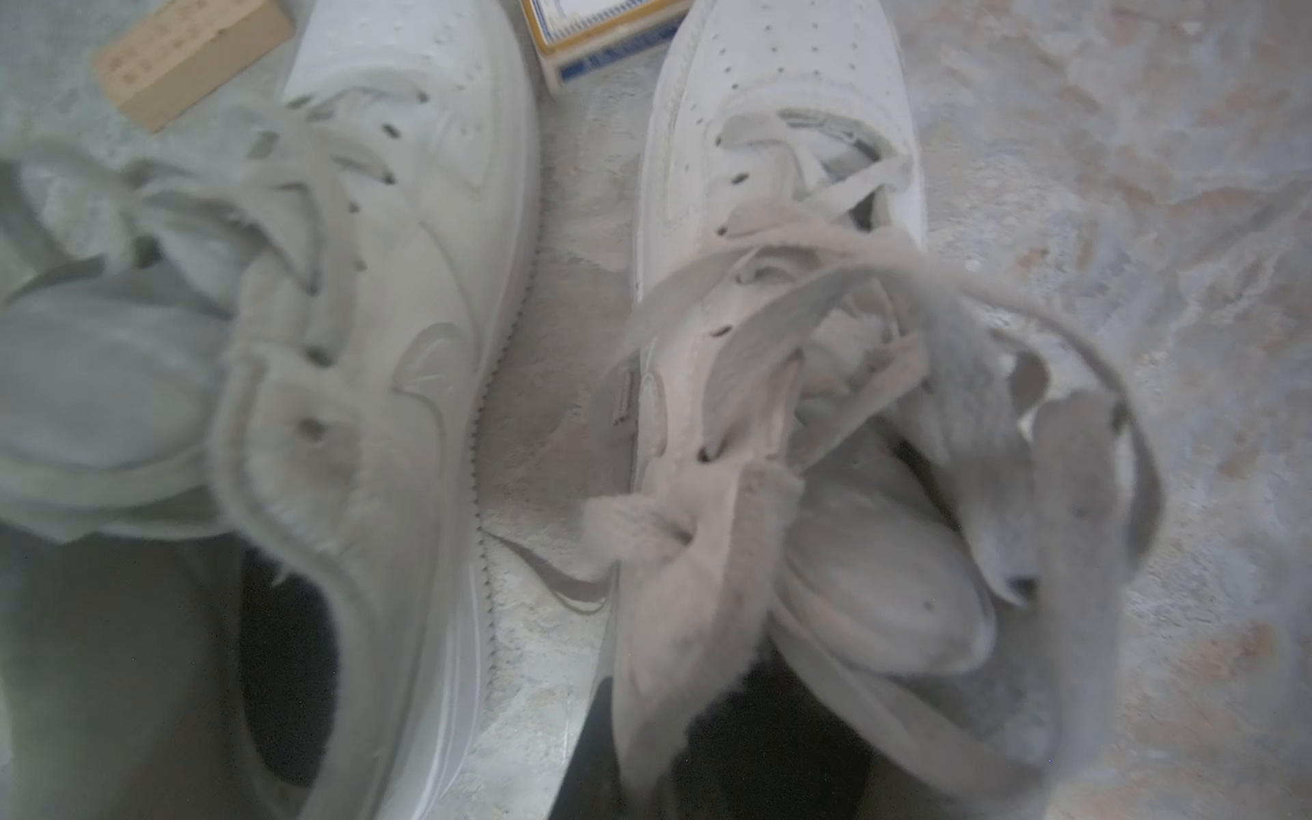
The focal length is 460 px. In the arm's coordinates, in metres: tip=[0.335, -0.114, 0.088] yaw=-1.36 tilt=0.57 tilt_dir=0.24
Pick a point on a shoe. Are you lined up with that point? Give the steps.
Shoe: at (248, 371)
Where the gripper would land: (641, 600)
Offset right in the image ≈ -0.056 m
Offset up in the image ≈ 0.056 m
Image right, in the arm's axes = (cos(yaw), sin(yaw)) = (cos(-1.36), sin(-1.36)) = (0.209, -0.978)
Image up, in the arm's axes = (-sin(yaw), cos(yaw)) = (0.978, 0.209)
Move = offset right · image right + offset up · image up = -0.056 · (0.209, -0.978) + 0.056 · (0.978, 0.209) = (0.043, 0.066) m
New position = tip + move = (0.335, -0.114) + (0.043, 0.066) = (0.378, -0.048) m
Length of the move = √(0.043² + 0.066²) = 0.079 m
Lined up (within 0.02 m)? 0.079 ≥ 0.02, so no
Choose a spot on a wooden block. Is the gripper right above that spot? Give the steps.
Wooden block: at (198, 41)
Where the gripper would land: (641, 600)
Offset right in the image ≈ -0.172 m
Offset up in the image ≈ 0.203 m
Image right, in the arm's axes = (cos(yaw), sin(yaw)) = (cos(-1.36), sin(-1.36)) = (0.209, -0.978)
Image up, in the arm's axes = (-sin(yaw), cos(yaw)) = (0.978, 0.209)
Move = offset right · image right + offset up · image up = -0.172 · (0.209, -0.978) + 0.203 · (0.978, 0.209) = (0.163, 0.211) m
New position = tip + move = (0.335, -0.114) + (0.163, 0.211) = (0.498, 0.097) m
Length of the move = √(0.163² + 0.211²) = 0.267 m
Lined up (within 0.02 m)? 0.267 ≥ 0.02, so no
